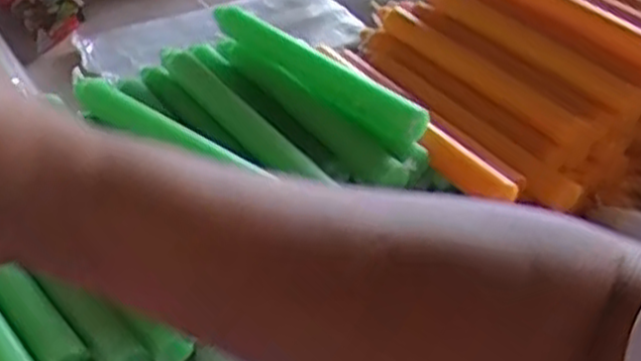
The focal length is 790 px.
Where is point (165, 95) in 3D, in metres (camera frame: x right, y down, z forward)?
(-0.115, -0.063, 0.584)

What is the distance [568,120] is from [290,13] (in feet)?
1.29

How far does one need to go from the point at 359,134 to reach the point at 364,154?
0.01 meters

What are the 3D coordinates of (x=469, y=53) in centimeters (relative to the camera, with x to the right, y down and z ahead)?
(11.9, -10.2, 63.7)

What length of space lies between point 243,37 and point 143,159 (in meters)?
0.37

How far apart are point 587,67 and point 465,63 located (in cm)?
9.2

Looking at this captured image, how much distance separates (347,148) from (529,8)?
0.22 meters

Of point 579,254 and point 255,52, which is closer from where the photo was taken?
point 579,254

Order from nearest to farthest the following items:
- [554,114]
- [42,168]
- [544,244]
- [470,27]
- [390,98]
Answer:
[42,168]
[544,244]
[390,98]
[554,114]
[470,27]

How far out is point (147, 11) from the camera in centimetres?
81.9

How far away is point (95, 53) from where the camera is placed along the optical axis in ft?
2.29

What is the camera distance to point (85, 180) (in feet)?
0.77

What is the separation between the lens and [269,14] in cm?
86.9

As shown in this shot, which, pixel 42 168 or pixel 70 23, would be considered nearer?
pixel 42 168

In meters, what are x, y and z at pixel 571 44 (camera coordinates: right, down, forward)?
(0.190, -0.103, 0.602)

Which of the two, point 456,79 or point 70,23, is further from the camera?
point 70,23

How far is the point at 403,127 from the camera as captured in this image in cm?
50.4

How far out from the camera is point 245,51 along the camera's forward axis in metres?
0.59

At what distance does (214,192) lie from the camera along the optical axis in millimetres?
251

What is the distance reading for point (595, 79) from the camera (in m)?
0.57

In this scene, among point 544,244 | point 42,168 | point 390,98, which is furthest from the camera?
point 390,98

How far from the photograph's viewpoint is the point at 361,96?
20.35 inches
